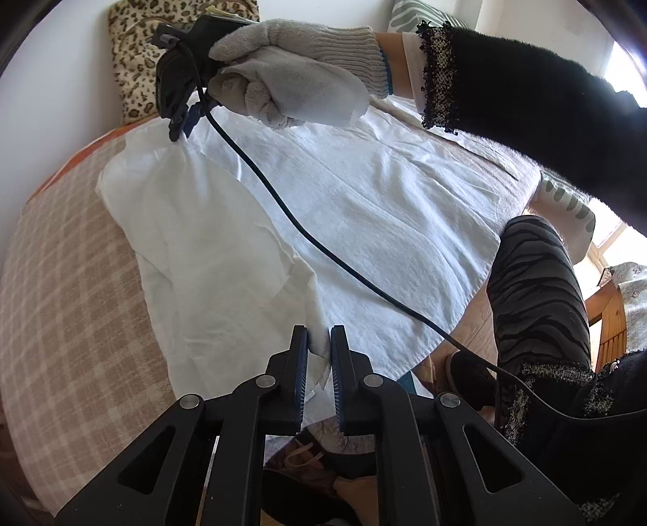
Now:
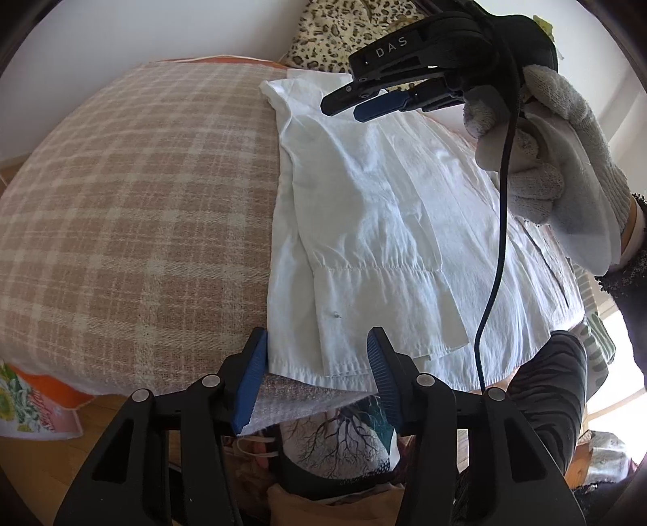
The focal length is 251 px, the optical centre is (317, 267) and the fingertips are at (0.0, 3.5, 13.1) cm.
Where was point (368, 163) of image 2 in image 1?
[200, 201]
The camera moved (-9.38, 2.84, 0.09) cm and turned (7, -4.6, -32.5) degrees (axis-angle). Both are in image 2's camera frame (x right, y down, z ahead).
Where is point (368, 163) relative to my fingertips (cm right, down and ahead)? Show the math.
In image 1: (200, 201)
Lens distortion: too large to triangulate
Depth by eye ≈ 21.7 cm
Right of the camera ≈ 4.8 cm
Down from the camera ≈ -9.8 cm
Offset = (right, down, depth) - fingertips = (4.8, -9.8, 21.7) - (0.0, 3.5, 13.1) = (4.8, -13.3, 8.6) cm
Between the fingers? no
